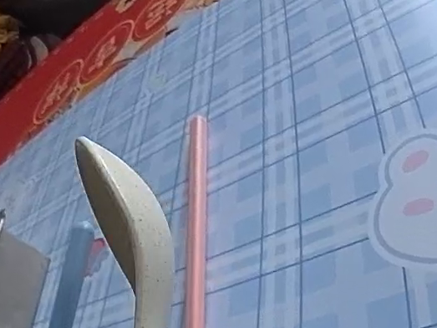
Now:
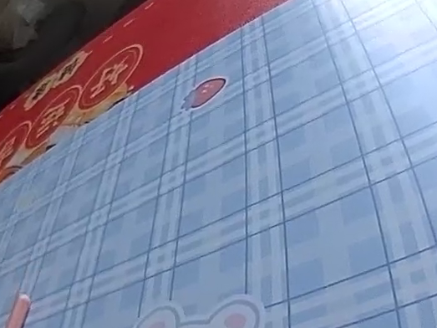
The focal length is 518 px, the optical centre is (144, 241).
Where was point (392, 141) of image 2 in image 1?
out of view
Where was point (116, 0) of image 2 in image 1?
out of view
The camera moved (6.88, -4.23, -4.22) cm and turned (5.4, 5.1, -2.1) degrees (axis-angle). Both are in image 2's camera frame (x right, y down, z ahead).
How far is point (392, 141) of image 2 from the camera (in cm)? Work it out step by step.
In image 1: out of view, so can't triangulate
Depth by eye ≈ 16.9 cm
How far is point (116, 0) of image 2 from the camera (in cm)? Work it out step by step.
In image 1: out of view, so can't triangulate
Depth by eye ≈ 119.2 cm
